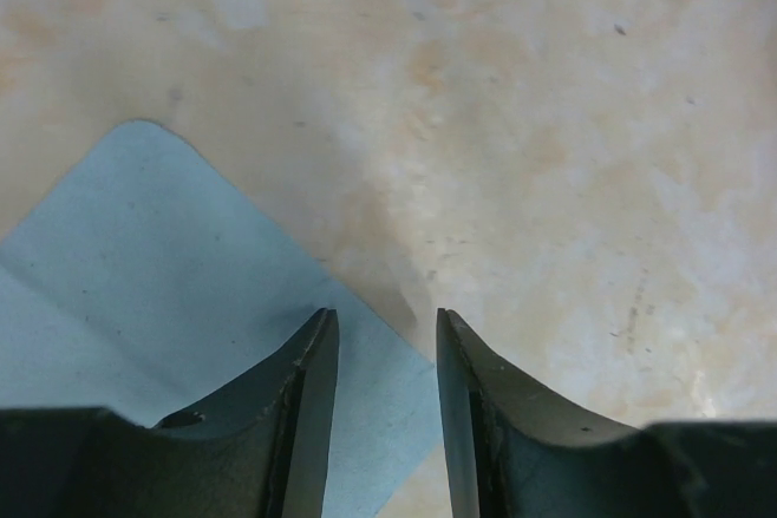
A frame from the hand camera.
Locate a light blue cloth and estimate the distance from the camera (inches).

(113, 293), 5.3 in

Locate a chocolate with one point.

chocolate not found

